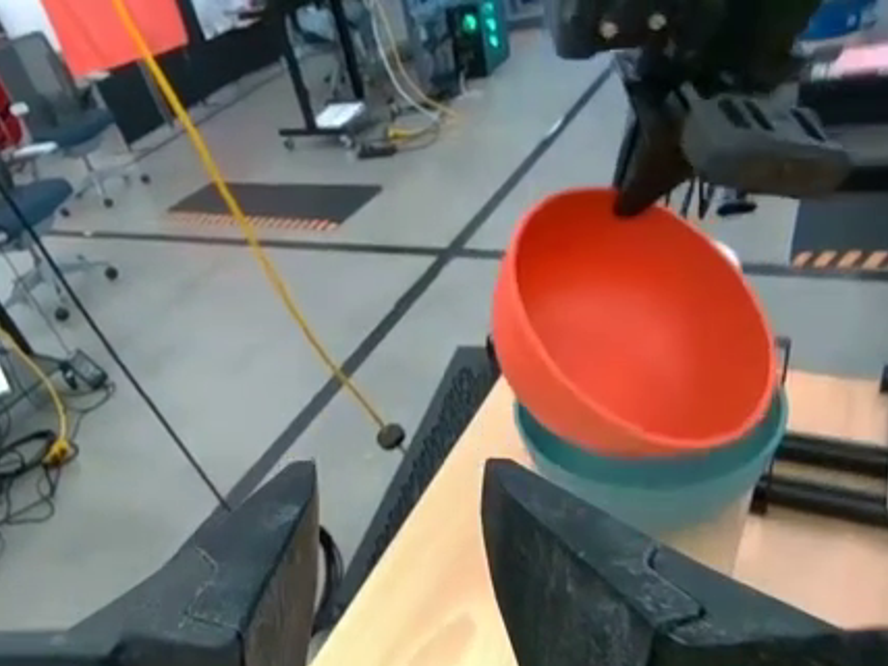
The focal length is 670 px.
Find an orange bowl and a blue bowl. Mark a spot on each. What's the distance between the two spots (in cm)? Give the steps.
Orange bowl: at (631, 339), depth ~ 38.0 cm
Blue bowl: at (664, 494), depth ~ 34.8 cm
Offset in the image plane ~ 8.3 cm
Depth offset = 38.0 - 34.8 = 3.2 cm
Total distance = sqrt(offset in the image plane**2 + depth offset**2) = sqrt(8.3**2 + 3.2**2) = 8.9 cm
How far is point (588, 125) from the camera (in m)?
3.456
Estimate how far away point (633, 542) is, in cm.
7.3
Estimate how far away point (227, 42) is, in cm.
515.3
